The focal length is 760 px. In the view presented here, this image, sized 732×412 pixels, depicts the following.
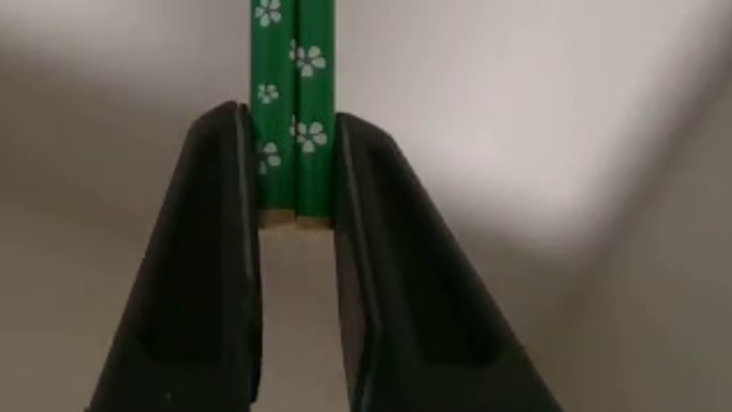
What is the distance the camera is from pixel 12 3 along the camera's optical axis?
0.262m

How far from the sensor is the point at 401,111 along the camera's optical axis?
0.316 metres

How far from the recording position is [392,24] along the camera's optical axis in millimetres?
298

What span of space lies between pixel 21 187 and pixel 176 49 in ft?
0.275

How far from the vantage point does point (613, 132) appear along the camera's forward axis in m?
0.337

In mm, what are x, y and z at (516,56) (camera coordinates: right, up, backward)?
(59, 61, -316)

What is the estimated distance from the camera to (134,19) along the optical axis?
276mm

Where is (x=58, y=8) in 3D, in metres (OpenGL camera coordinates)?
(-0.117, 0.076, -0.267)

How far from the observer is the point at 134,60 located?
28.2cm

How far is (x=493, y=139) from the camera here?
0.332 m

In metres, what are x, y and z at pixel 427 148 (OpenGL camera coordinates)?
(0.024, 0.025, -0.327)

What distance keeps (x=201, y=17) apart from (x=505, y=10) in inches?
4.73

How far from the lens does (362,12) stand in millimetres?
293

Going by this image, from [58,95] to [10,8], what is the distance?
38 millimetres

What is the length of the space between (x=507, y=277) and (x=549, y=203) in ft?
0.131

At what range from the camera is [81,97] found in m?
0.282
